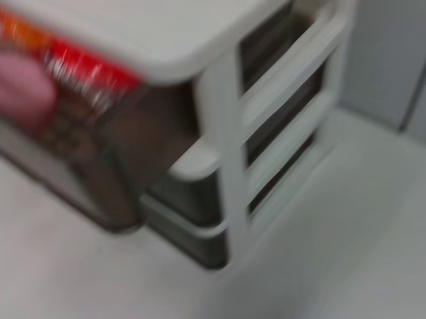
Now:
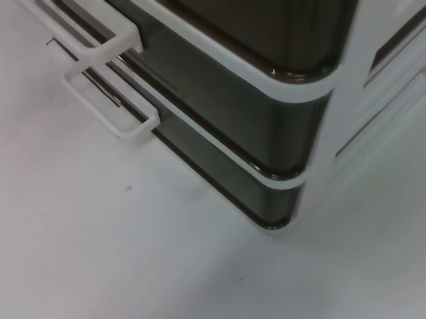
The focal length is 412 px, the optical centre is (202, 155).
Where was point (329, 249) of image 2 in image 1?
[252, 298]
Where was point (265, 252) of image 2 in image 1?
[203, 307]
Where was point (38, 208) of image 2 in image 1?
[18, 290]
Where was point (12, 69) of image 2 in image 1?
out of view
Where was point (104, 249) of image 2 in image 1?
out of view
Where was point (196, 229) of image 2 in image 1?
[147, 294]
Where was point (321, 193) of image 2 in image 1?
[240, 253]
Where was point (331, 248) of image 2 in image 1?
[253, 298]
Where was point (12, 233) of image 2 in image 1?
out of view
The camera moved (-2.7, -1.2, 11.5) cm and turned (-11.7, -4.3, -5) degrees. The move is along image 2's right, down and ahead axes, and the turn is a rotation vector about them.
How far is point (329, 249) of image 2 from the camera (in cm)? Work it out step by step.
In image 1: (252, 298)
Lens distortion: small
With the camera's turn undone = (252, 298) rotated by (11.7, 4.3, 5) degrees = (272, 215)
Parallax in x = 272 - 329 = -57 px
Pixels from centre = 272 - 202 = 70 px
Depth = (focal length * move right - pixels from centre * move ahead) / parallax = (412 * (-2.7) - 70 * 11.5) / (-57) = (-1112.4 - 805) / (-57) = -1917.4 / (-57) = 33.6 cm
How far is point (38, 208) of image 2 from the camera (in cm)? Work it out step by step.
In image 1: (18, 290)
Lens distortion: small
With the camera's turn undone = (18, 290) rotated by (11.7, 4.3, 5) degrees = (54, 185)
Parallax in y = 185 - 208 = -23 px
Pixels from centre = 185 - 155 = 30 px
Depth = (focal length * move down - pixels from centre * move ahead) / parallax = (412 * (-1.2) - 30 * 11.5) / (-23) = (-494.4 - 345) / (-23) = -839.4 / (-23) = 36.5 cm
